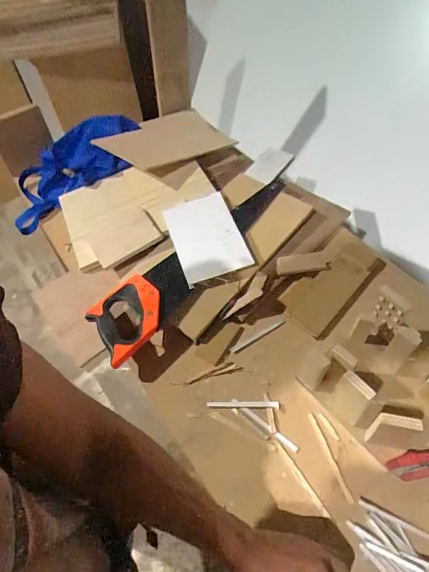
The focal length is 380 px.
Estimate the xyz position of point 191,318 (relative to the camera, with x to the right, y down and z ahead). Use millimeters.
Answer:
(-38, 54, 642)

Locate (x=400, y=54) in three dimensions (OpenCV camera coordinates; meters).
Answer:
(0.357, -0.446, 0.738)

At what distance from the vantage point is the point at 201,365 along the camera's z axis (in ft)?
2.04

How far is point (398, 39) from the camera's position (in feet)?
2.27

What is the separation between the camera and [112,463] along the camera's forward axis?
0.35 meters

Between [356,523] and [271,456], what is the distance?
0.423ft

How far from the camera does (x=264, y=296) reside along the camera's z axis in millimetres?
665

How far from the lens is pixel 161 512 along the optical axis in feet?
1.24

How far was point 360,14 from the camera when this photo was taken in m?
0.60

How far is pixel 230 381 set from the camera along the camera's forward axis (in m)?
0.60

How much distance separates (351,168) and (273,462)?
2.743 ft

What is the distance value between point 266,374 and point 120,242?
35.6cm

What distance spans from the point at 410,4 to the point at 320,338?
55.9 centimetres

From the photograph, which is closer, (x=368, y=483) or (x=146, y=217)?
(x=368, y=483)

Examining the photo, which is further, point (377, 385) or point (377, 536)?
point (377, 385)

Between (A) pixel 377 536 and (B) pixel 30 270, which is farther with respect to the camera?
(B) pixel 30 270

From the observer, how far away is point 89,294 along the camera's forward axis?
2.222 feet

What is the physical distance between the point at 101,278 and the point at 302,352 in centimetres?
37.5

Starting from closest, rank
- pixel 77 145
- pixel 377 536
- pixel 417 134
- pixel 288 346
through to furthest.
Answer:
1. pixel 377 536
2. pixel 288 346
3. pixel 77 145
4. pixel 417 134

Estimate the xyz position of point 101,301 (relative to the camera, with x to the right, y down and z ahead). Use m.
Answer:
(-0.192, 0.026, 0.654)

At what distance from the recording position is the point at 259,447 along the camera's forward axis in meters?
0.55

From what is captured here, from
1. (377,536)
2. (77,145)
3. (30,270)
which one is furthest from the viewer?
(30,270)

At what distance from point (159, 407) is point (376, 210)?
0.93m
